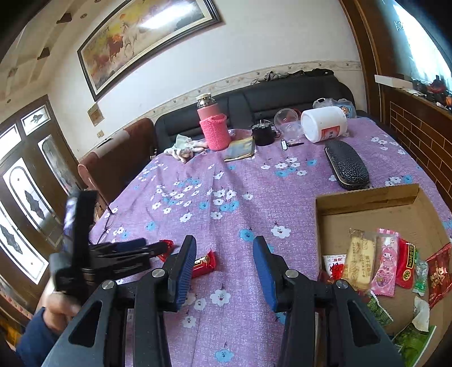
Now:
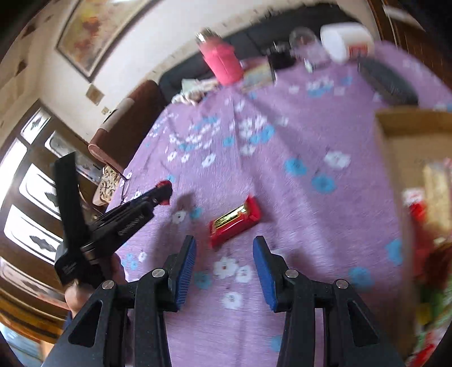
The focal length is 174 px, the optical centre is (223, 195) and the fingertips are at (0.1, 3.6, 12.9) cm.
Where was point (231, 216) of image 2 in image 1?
[196, 263]
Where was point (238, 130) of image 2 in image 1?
[213, 197]
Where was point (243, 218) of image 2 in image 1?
[204, 265]
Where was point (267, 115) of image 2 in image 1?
[237, 189]
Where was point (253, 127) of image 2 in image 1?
[225, 198]
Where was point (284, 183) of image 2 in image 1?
[237, 245]
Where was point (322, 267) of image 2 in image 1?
[254, 303]
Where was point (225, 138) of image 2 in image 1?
[201, 202]
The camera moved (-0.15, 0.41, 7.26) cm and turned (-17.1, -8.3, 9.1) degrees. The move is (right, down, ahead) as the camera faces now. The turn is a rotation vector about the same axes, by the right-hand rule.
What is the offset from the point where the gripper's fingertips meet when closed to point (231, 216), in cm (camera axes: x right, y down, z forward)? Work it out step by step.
Match in image 1: (196, 263)
Lens distortion: small
Without the rotation = (196, 263) rotated by (17.1, 8.3, -9.1) degrees = (229, 209)
Parallax in y = 209 - 216 = -7 px, too small to triangulate
Depth ~ 17.4 cm
Right of the camera = (x - centre x) * depth / focal length = (231 - 223) * 17.4 / 174 = 0.8 cm
Down from the camera = (y - centre y) * depth / focal length = (216 - 195) * 17.4 / 174 = 2.1 cm
Offset = (right, down, depth) - fingertips = (0.8, 2.1, 17.4) - (0.1, 3.6, 12.9) = (0.7, -1.5, 4.5) cm
If I closed now, would that point be between the fingertips? no
